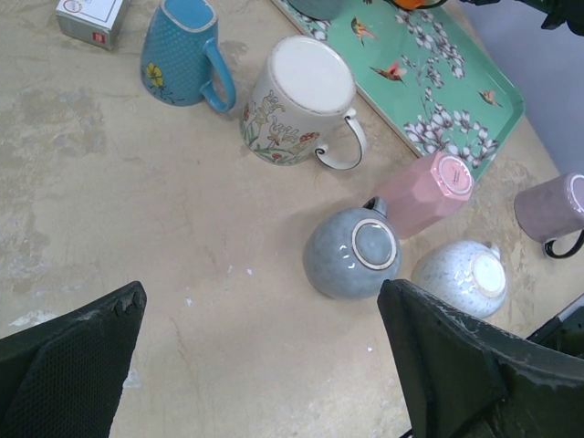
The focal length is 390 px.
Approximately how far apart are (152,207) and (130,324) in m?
0.291

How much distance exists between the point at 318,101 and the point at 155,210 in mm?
201

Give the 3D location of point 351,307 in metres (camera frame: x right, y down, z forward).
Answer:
(0.069, 0.104, 0.456)

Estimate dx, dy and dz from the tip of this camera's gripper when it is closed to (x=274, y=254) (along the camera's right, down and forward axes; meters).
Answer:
(-0.012, 0.013, 0.293)

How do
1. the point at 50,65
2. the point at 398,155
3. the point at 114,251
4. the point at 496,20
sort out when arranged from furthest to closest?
the point at 496,20 → the point at 398,155 → the point at 50,65 → the point at 114,251

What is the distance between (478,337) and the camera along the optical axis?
0.299ft

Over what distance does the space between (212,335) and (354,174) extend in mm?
275

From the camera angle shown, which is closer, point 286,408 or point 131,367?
point 131,367

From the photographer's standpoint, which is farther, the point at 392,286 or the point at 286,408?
the point at 286,408

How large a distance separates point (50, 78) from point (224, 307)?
0.304m

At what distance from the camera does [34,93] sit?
0.400 m

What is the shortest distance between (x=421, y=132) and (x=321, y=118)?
0.259m

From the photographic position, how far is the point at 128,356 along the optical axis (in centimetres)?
13.2

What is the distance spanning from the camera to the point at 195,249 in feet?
1.344

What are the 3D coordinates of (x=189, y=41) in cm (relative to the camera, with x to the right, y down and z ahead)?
(-10.1, -17.3, 38.3)

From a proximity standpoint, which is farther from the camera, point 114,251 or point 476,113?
point 476,113

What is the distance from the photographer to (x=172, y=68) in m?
0.407

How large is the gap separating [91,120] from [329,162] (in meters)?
0.272

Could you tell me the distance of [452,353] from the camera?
98 millimetres

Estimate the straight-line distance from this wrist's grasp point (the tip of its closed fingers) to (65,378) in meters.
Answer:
0.073

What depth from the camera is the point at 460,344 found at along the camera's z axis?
0.094 metres

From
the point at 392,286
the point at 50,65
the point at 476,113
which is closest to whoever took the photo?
the point at 392,286

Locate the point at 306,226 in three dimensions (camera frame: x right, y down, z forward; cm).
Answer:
(1.7, 0.9, 47.0)

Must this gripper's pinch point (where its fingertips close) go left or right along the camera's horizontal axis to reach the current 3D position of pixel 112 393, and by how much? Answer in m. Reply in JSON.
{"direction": "left", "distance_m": 0.048}

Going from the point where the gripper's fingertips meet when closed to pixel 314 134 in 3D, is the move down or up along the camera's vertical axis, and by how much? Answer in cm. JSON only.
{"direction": "up", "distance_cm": 11.7}

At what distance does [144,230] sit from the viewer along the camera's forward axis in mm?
396

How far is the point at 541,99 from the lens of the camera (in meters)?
0.744
